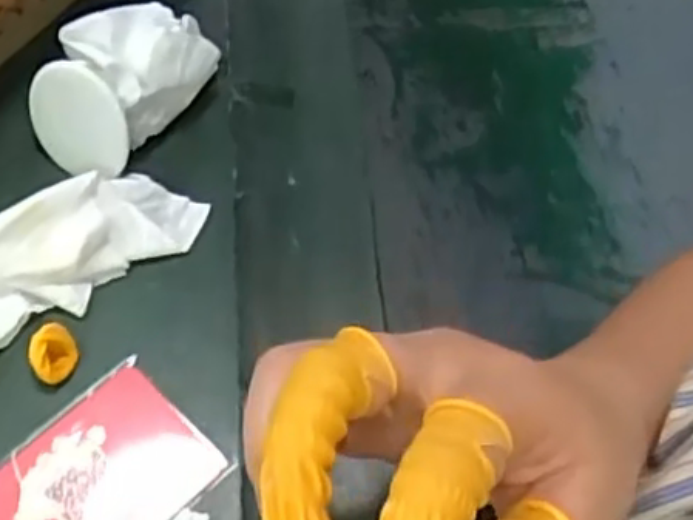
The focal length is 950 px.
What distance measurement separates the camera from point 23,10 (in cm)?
38.9

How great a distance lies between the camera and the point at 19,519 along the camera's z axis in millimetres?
320

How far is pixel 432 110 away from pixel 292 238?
1014 millimetres

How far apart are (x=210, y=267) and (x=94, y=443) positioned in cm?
8.8

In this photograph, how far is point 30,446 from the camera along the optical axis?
13.10 inches

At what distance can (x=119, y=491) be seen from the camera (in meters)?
0.33

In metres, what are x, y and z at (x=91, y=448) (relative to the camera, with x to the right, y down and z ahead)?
(-0.092, 0.068, 0.335)

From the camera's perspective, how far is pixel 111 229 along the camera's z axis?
37.0 centimetres

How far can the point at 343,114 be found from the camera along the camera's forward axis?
0.46 metres

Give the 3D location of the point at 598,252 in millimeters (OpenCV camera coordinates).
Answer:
(336, -14, 1363)

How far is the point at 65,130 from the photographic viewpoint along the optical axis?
38.0 cm

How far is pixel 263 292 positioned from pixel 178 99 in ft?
0.30

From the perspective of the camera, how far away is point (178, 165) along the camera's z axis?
40.2 cm

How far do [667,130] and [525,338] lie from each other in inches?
18.18

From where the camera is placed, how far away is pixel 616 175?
1.47 m

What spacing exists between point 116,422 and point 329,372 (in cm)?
13.9

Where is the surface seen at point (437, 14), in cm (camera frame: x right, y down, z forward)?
(13.7, -38.6, 150.0)

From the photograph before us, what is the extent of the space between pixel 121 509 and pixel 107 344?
6.3cm
